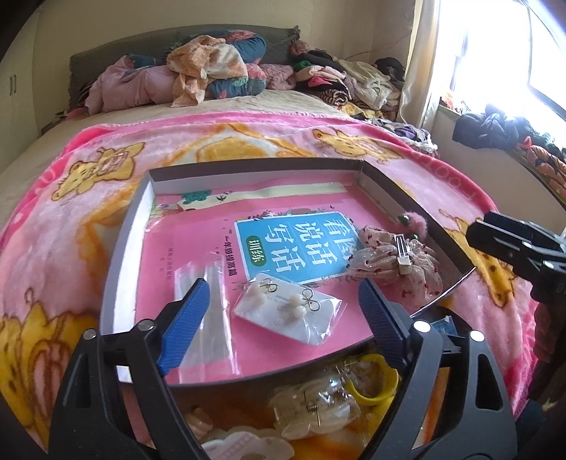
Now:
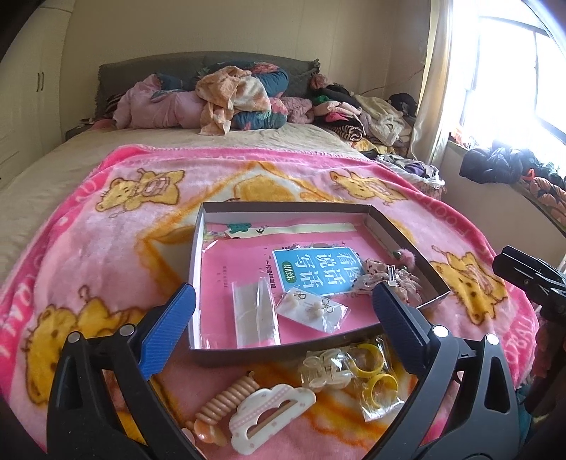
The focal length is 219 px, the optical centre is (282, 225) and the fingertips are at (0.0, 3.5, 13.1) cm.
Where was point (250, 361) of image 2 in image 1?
[195, 392]
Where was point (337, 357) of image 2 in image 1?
[328, 389]
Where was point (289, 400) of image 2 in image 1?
[253, 454]
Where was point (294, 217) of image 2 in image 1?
[266, 178]
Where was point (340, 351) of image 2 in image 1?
[333, 376]
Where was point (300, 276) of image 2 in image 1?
[271, 255]
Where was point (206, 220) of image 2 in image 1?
[156, 192]
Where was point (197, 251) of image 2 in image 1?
[133, 230]
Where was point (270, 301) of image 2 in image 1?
[221, 299]
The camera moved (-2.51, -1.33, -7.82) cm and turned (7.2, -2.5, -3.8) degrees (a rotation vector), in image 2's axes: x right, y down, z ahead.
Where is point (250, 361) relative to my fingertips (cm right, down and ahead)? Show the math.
Match in image 1: (195, 392)
Lens distortion: too large to triangulate
Depth ≈ 15.5 cm
Right of the camera ≈ -2.7 cm
Down from the camera ≈ 11.4 cm
From the fingertips = (right, down, depth) − fingertips = (-2.7, 11.4, 15.5) − (0.0, 3.5, 13.1) = (-2.7, 7.9, 2.4) cm
Is that point where the fingertips would close? no
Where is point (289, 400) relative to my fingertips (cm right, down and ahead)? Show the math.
Match in image 1: (253, 454)
Lens distortion: too large to triangulate
Depth ≈ 12.5 cm
Right of the camera ≈ 0.6 cm
Down from the camera ≈ 13.2 cm
From the fingertips = (right, down, depth) − fingertips = (0.6, 13.2, 12.5) − (0.0, 3.5, 13.1) = (0.6, 9.7, -0.6) cm
Is that point where the fingertips would close? no
